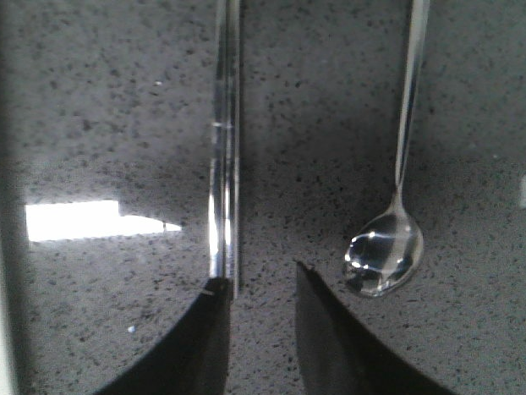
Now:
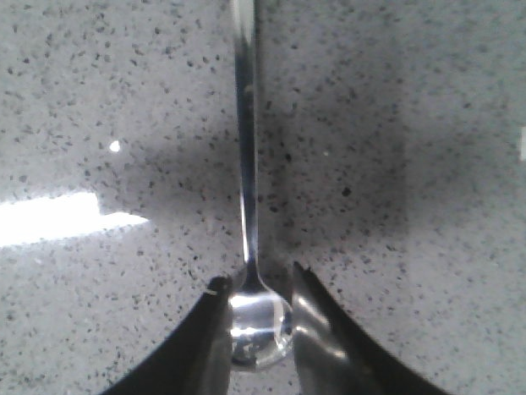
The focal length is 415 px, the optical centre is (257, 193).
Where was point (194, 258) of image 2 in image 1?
[342, 188]
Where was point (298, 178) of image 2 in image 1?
[436, 128]
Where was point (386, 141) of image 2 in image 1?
[510, 105]
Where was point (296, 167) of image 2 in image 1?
[436, 119]
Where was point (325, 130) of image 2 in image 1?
[464, 90]
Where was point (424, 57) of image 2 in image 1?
out of view
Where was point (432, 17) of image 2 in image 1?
out of view
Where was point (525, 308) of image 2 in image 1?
out of view
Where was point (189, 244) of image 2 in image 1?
[340, 175]
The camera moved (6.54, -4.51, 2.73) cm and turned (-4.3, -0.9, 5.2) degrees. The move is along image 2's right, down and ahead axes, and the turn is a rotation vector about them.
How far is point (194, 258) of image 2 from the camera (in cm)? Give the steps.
Match in image 1: (342, 188)
Lens distortion: small
Without the rotation = (342, 188) rotated by (4.3, 0.9, -5.2) degrees = (347, 149)
Shift in x = 347 - 194 = 153 px
Pixels from centre = 347 - 257 = 90 px
Depth = (focal length × move right - pixels from centre × move ahead) / shift = (415 × 6.54 - 90 × 2.73) / 153 = (2714.1 - 245.7) / 153 = 2468.4 / 153 = 16.1 cm
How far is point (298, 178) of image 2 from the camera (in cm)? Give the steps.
Match in image 1: (436, 128)
Lens distortion: small
Without the rotation = (436, 128) rotated by (4.3, 0.9, -5.2) degrees = (439, 78)
Shift in x = 439 - 298 = 141 px
Pixels from centre = 439 - 257 = 182 px
Depth = (focal length × move right - pixels from centre × move ahead) / shift = (415 × 6.54 - 182 × 2.73) / 141 = (2714.1 - 496.86) / 141 = 2217.24 / 141 = 15.7 cm
